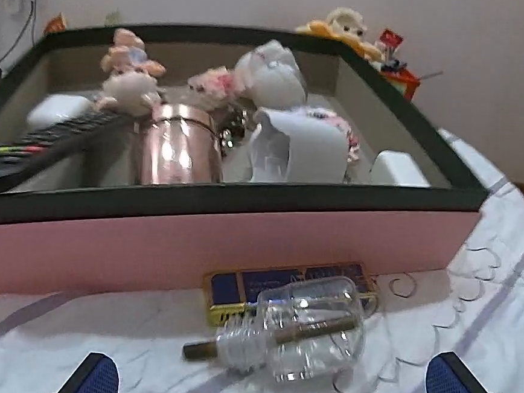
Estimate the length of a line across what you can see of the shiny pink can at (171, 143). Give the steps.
Actual span ≈ 3.4 cm
Edges: (142, 143), (215, 143)
Apparent span = 215 - 142 = 73 px
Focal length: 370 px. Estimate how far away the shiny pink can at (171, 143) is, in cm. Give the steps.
Distance from the camera = focal length × actual span / apparent span = 370 × 3.4 / 73 = 17.2 cm
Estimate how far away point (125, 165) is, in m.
0.218
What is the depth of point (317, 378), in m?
0.151
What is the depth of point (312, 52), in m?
0.318
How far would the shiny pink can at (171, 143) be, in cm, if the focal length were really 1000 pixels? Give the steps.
Distance from the camera = focal length × actual span / apparent span = 1000 × 3.4 / 73 = 46.6 cm
